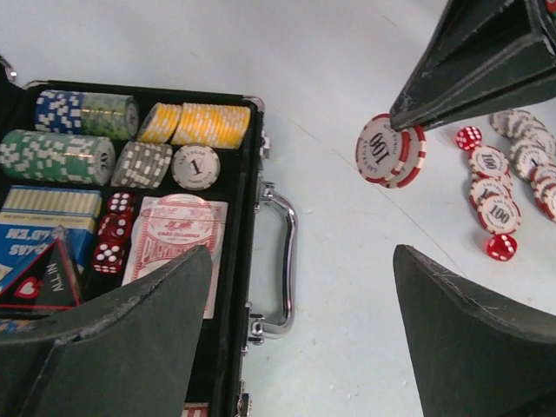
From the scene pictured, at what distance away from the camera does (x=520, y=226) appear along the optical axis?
0.324 m

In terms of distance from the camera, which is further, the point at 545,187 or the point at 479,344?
the point at 545,187

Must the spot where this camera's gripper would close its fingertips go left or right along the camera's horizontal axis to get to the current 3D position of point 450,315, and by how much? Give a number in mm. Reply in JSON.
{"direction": "right", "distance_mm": 34}

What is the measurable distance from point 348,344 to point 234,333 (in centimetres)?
9.0

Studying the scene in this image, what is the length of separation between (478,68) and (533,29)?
0.027 meters

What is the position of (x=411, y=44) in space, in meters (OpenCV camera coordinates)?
(0.158, -0.194, 0.431)

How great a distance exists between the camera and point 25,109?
1.030 feet

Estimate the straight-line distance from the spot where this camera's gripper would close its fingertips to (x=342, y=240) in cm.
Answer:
17.0

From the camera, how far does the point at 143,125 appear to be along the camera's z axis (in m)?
0.328

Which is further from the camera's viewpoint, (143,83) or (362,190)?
(143,83)

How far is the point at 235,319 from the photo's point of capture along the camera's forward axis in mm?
243

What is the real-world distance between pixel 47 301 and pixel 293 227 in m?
0.177

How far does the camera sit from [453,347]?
0.087 meters

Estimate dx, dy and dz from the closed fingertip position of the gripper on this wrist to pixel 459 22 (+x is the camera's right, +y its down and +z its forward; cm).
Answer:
(7.8, -10.6, 2.1)

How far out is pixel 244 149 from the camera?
0.302 meters

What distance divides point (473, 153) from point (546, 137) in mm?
86

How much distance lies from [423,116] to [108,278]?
229mm

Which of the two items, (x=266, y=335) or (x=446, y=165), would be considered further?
(x=446, y=165)

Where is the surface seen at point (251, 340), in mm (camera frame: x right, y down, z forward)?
(-17, 86, 242)

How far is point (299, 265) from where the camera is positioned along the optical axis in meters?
0.302

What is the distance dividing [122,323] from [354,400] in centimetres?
22.4

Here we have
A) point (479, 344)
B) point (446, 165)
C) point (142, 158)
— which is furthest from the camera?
point (446, 165)

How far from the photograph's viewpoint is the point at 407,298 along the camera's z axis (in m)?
0.126

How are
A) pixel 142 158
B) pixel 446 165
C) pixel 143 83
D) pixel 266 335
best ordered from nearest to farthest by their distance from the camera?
pixel 266 335, pixel 142 158, pixel 446 165, pixel 143 83

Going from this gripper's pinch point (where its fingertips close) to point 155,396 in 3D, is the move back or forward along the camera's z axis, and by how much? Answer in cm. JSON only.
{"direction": "back", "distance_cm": 5.0}

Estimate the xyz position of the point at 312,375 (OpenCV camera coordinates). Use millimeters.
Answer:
(25, 119, 264)

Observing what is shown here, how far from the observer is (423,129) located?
19.0 cm
